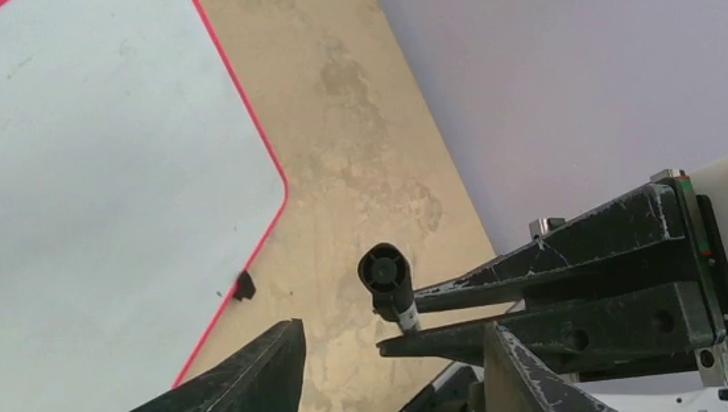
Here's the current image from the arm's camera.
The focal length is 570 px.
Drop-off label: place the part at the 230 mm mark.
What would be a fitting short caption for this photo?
Robot gripper above a tan surface
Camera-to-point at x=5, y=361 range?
35.9 centimeters
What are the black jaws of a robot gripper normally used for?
Gripping and holding objects
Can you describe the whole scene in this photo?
Black gripper jaws reach in over a tan, stained surface, and a dark cylindrical object sits at the tips of the pair on the right. A white sheet or mat with a red edge covers the left side, with a small dark piece near its border. A plain pale area fills the upper right.
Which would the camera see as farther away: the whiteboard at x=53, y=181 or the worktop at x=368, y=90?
The worktop
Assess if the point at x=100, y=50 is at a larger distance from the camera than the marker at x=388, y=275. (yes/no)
Yes
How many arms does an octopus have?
An octopus has eight arms.
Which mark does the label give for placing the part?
The label says to place the part at the 230 mm mark.
